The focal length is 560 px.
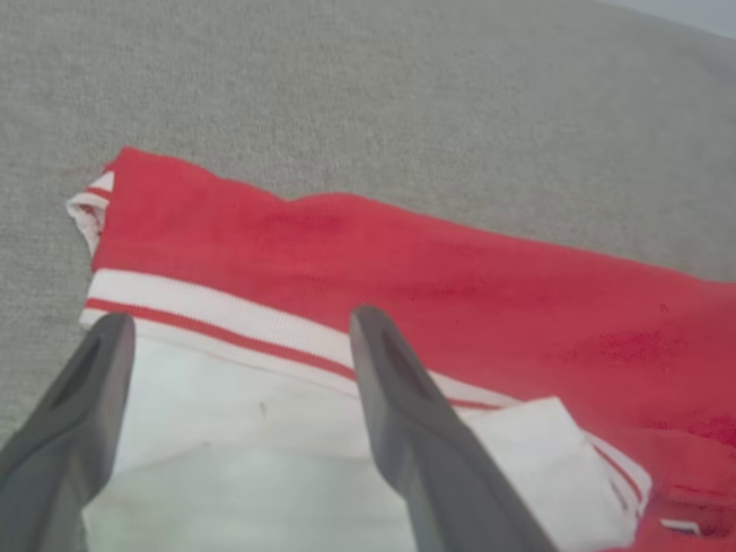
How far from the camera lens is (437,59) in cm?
30.2

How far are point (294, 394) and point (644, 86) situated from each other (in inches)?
12.42

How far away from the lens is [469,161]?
0.849 ft

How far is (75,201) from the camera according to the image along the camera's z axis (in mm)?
174

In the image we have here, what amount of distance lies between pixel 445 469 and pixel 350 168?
0.566 ft

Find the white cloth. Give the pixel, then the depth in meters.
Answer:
(252, 484), 0.132 meters

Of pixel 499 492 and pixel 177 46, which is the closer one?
pixel 499 492

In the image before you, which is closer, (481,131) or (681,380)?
(681,380)

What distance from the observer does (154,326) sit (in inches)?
6.16

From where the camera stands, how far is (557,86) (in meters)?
0.327

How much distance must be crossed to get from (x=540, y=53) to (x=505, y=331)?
21.2 cm

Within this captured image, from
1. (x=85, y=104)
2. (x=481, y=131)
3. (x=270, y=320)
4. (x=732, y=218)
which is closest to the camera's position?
(x=270, y=320)

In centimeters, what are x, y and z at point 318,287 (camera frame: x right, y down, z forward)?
(-1.7, 0.4, 18.4)

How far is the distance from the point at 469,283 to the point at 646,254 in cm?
10.2

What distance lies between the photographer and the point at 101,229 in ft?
0.564

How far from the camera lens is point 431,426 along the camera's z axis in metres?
0.079

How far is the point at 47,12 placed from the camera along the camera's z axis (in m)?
0.225

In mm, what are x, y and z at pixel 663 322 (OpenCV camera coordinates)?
(112, 18, 233)
